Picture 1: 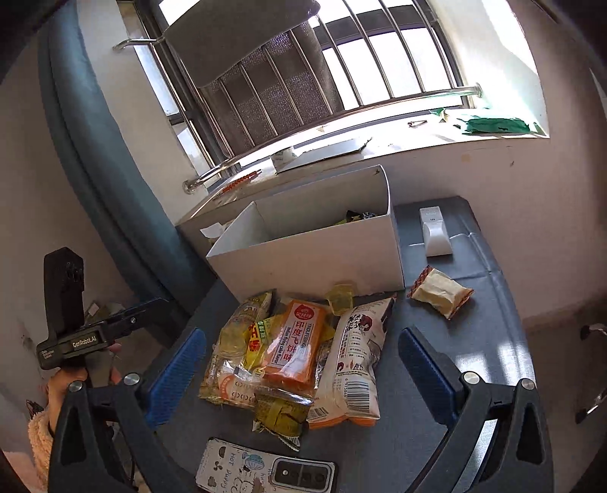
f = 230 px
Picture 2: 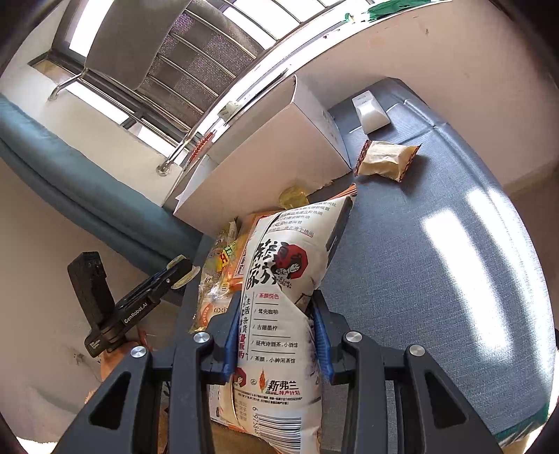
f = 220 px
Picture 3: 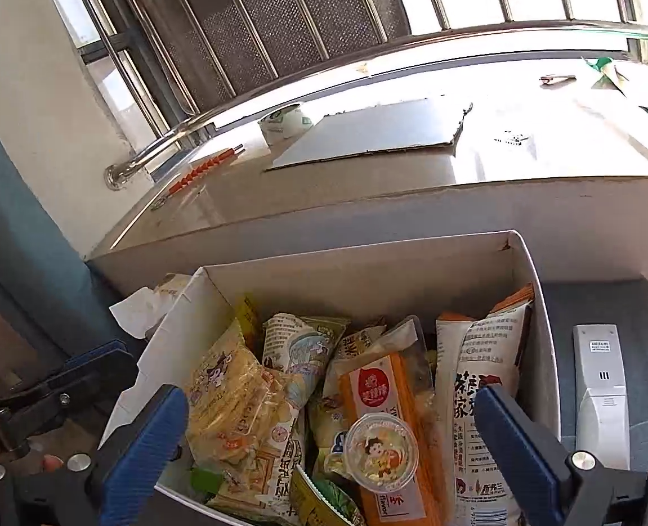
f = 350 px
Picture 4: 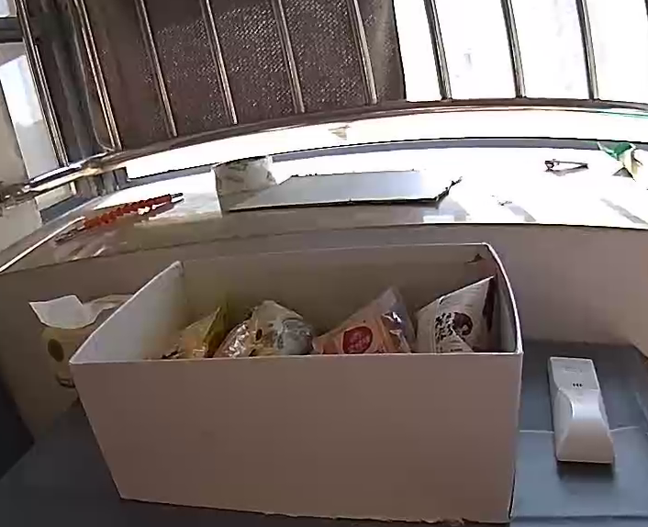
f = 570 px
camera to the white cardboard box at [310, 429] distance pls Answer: about 320 millimeters
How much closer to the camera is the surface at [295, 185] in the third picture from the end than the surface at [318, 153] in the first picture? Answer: 401 millimeters
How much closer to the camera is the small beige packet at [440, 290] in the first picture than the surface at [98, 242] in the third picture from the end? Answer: 582 millimeters
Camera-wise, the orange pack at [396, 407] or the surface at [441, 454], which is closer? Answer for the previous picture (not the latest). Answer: the surface at [441, 454]
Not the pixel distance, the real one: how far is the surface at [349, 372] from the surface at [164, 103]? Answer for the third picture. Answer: about 945 millimeters
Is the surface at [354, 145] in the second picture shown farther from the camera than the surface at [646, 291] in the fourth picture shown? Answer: nope
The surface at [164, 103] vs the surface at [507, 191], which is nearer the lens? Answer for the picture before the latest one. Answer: the surface at [507, 191]
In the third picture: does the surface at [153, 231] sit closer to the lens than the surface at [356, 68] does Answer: yep
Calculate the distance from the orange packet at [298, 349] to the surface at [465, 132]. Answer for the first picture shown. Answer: about 584 millimeters
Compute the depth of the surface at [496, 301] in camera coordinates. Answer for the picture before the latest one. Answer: about 242 millimeters
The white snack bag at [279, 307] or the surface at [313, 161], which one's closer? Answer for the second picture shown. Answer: the white snack bag at [279, 307]
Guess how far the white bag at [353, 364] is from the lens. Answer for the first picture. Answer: about 182 millimeters
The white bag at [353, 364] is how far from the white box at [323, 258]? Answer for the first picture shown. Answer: about 149 millimeters
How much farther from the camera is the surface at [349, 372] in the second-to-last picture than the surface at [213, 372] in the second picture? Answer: 169 millimeters
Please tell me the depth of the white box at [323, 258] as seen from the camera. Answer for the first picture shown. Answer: about 298 millimeters
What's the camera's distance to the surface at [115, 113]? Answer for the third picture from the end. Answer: about 757 millimeters
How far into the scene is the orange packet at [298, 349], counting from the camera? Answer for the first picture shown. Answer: about 251 millimeters
